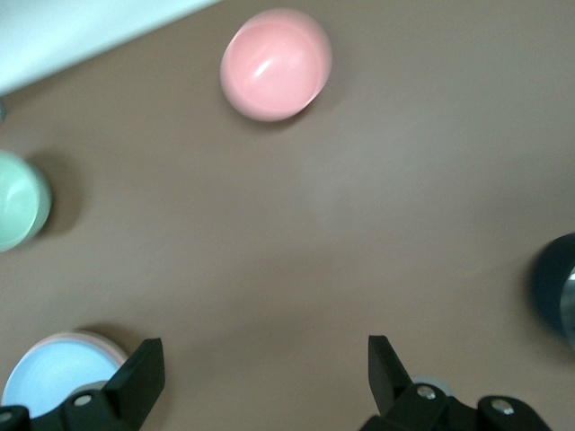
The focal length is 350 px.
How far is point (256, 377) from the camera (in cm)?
52.3
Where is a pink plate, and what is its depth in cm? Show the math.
Location: (276, 62)
Edges: (240, 29), (311, 100)
Size in the image = √((311 − 240)² + (100 − 29)²) = 100 px
Actual size ≈ 13.3 cm
Distance = focal length × actual size ÷ size in the image = 350 × 13.3 ÷ 100 = 46.5 cm
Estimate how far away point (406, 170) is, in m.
0.498
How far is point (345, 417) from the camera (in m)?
0.512
